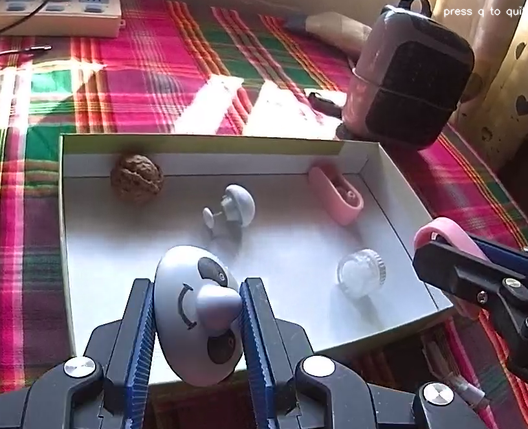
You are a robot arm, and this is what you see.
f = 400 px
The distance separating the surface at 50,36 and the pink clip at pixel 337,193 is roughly 0.311 meters.
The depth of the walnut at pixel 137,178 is 0.212 meters.
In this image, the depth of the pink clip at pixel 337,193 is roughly 0.278 meters.
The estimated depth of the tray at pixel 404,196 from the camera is 0.292 meters.
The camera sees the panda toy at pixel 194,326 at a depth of 0.109 meters.
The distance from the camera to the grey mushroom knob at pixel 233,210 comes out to 0.235 meters.
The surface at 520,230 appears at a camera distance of 0.399 meters.
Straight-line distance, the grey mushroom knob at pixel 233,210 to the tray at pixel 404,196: 0.139 meters.
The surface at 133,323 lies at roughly 0.093 meters from the camera.
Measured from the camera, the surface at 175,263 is 0.117 meters away.
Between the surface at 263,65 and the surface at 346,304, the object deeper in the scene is the surface at 263,65.
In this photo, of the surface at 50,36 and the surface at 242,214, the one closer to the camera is the surface at 242,214.
